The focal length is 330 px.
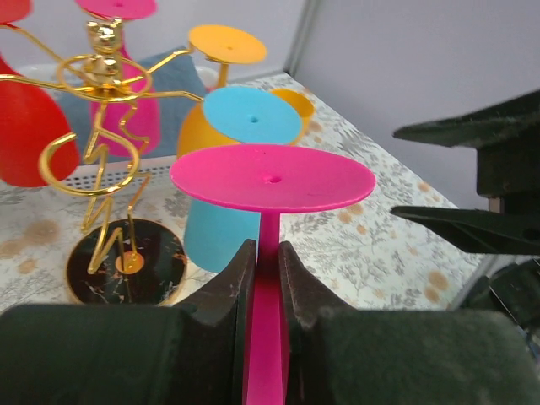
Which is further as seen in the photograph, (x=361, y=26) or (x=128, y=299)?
(x=361, y=26)

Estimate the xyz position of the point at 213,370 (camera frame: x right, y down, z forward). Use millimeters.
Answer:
(-10, 28, 56)

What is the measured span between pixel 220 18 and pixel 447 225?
70.7cm

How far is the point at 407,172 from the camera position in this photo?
79.7 cm

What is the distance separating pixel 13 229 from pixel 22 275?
78 mm

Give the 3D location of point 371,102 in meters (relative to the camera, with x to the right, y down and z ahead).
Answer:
(0.266, -0.279, 0.872)

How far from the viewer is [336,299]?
0.08 metres

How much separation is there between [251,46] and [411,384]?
34.1 cm

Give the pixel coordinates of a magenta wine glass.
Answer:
[270, 178]

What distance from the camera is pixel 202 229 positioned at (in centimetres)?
30.4

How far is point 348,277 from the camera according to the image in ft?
1.80

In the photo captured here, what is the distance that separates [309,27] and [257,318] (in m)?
0.97

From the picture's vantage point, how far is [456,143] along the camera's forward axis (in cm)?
24.1

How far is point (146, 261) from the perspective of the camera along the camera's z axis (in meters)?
0.45

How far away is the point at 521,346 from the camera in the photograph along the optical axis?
3.3 centimetres

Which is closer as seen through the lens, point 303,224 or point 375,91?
point 303,224

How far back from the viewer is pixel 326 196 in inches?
4.50

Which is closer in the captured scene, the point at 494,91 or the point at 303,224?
the point at 303,224
